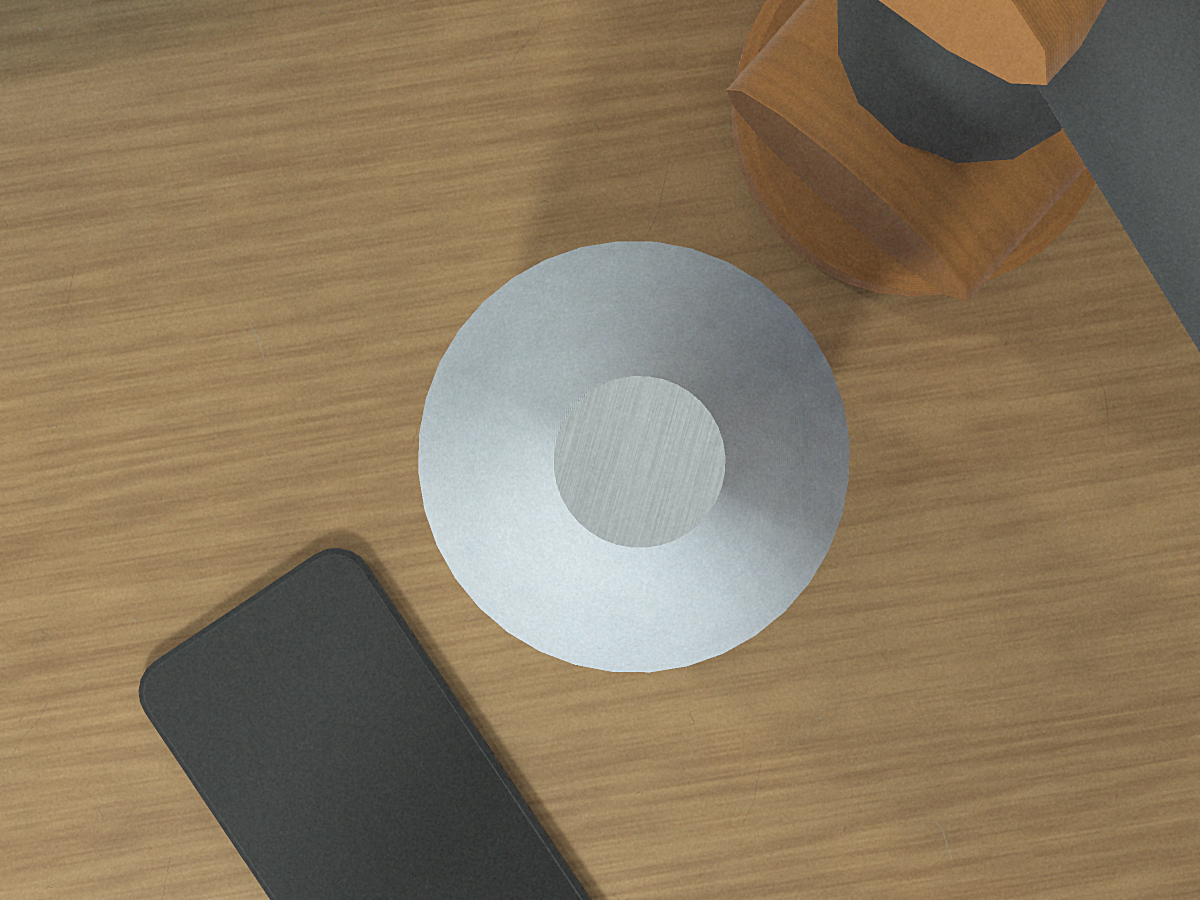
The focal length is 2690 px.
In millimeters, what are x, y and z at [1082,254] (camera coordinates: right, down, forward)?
(140, -57, 780)

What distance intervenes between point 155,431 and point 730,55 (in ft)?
0.65

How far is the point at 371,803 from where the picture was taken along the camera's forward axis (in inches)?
30.42

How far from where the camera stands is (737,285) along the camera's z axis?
1.774 ft

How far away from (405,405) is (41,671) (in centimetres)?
13.1

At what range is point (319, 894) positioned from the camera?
2.536 feet

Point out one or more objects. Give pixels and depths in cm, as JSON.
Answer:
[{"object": "bottle", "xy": [633, 456], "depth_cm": 46.9}]

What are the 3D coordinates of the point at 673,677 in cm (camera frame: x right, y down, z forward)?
(2.1, 6.6, 78.1)

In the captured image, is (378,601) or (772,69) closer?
(772,69)

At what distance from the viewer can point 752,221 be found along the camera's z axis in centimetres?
78.0

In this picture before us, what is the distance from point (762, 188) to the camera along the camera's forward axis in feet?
2.45

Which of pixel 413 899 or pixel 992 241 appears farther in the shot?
pixel 413 899

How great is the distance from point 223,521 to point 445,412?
0.840 feet

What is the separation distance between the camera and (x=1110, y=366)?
2.559 feet

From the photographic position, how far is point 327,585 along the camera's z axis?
0.77 m

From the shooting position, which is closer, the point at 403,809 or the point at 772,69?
the point at 772,69

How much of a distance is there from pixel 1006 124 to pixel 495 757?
0.888ft

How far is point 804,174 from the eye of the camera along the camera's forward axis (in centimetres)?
69.8
